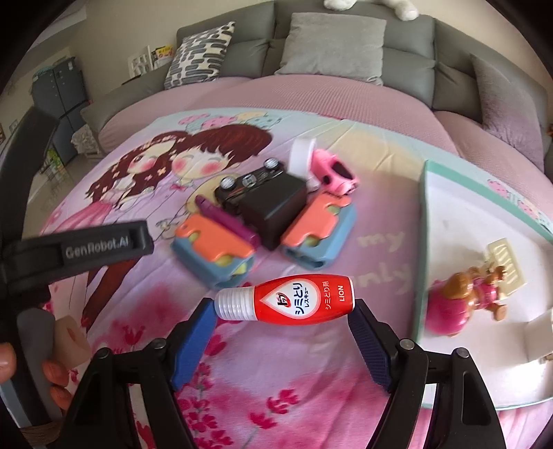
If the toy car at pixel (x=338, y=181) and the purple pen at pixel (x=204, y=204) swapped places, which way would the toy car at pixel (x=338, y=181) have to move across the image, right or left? left
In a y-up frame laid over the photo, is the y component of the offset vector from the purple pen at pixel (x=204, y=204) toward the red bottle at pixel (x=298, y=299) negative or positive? negative
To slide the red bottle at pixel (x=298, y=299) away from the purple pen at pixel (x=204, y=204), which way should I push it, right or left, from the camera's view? right
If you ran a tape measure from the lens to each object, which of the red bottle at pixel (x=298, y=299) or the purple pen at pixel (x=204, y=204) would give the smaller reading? the red bottle
